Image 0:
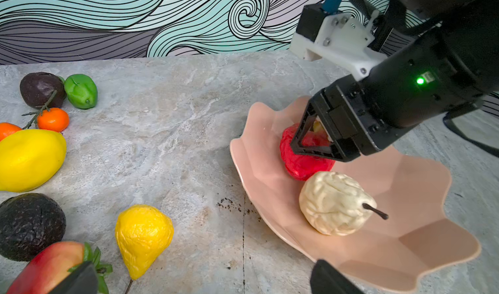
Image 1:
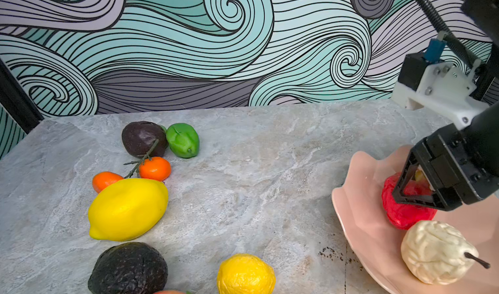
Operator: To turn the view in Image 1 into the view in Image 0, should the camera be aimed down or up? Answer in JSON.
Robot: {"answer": "down"}
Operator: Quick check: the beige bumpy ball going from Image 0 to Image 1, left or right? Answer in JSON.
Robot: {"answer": "right"}
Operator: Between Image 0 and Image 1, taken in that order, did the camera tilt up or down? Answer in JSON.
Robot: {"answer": "up"}
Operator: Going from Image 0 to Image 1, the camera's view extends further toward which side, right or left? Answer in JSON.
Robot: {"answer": "left"}
